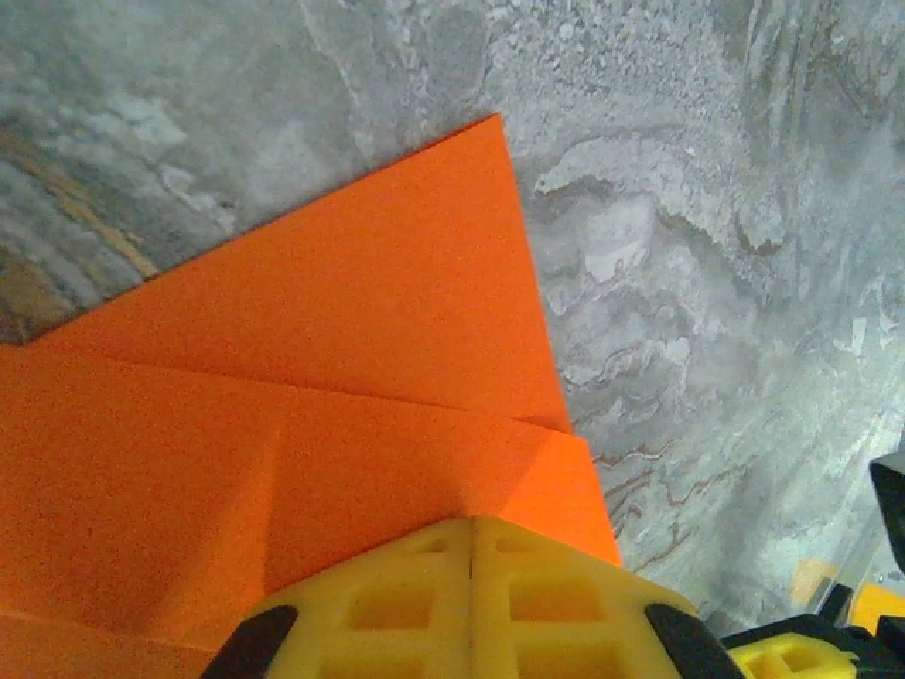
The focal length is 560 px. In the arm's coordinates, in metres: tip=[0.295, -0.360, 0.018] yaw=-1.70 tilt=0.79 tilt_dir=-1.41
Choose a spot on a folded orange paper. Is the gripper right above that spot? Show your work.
Folded orange paper: at (325, 368)
Spot straight below the gripper: (460, 544)
Offset right in the image ≈ -0.025 m
Offset up in the image ≈ 0.037 m
Image right, in the arm's axes = (cos(yaw), sin(yaw)) = (cos(-1.70), sin(-1.70)) = (-0.129, -0.992)
Image up, in the arm's axes = (-sin(yaw), cos(yaw)) = (0.992, -0.129)
Move = offset right × image right + offset up × image up = -0.025 × (-0.129, -0.992) + 0.037 × (0.992, -0.129) = (0.040, 0.020) m
Target = tip + move = (0.295, -0.360) + (0.040, 0.020) = (0.335, -0.340) m
Distance to move = √(0.040² + 0.020²) = 0.045 m
Lined up (within 0.02 m)? 0.045 ≥ 0.02, so no
